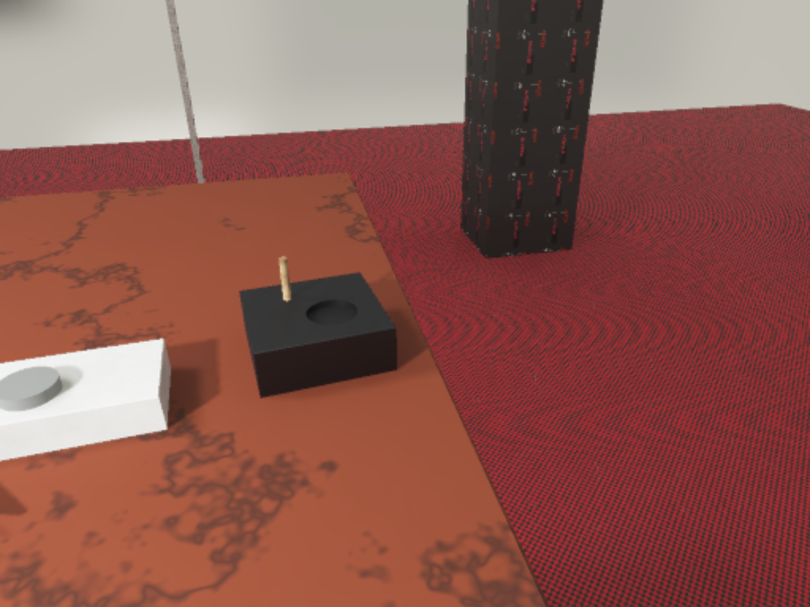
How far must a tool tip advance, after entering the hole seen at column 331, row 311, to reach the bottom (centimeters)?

0.4

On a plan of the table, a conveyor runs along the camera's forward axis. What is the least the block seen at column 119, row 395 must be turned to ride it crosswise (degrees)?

17

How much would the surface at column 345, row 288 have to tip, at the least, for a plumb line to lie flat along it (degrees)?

90

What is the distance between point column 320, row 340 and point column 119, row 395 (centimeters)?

10.3

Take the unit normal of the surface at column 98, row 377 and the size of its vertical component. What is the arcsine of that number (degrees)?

90

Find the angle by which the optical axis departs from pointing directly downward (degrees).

62

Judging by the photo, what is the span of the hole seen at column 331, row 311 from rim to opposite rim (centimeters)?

3.0

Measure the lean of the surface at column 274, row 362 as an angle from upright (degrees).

0

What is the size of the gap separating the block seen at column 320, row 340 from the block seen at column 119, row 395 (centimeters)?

4.6

